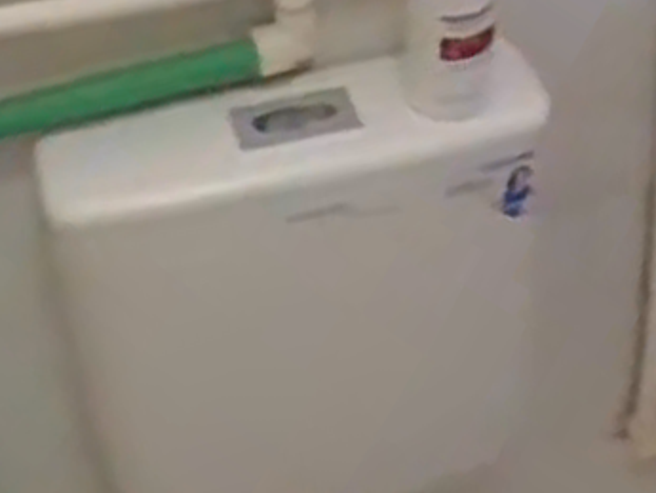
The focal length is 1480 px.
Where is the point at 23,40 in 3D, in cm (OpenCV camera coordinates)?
(-19.6, -13.2, 95.0)

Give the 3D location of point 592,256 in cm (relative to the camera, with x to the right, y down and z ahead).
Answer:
(23.1, 0.8, 130.1)

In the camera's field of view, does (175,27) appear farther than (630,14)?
No

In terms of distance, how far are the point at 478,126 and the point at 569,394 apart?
0.542m

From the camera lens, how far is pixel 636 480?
1550mm

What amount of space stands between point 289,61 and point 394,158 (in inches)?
3.96

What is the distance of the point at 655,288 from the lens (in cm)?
132.3

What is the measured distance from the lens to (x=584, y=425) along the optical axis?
1511 millimetres

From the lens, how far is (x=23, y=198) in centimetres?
103.6

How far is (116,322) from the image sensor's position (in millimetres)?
1149

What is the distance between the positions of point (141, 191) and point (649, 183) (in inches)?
18.53

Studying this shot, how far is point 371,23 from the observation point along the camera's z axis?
3.292 ft

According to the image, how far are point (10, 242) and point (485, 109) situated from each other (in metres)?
0.353

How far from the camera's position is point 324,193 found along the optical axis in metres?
0.995

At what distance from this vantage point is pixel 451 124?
0.984 metres

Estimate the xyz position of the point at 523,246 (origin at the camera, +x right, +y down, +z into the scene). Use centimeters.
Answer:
(16.5, 0.0, 125.7)

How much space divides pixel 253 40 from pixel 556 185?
359 millimetres

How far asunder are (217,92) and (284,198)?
8.5cm

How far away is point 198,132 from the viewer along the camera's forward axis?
989 millimetres
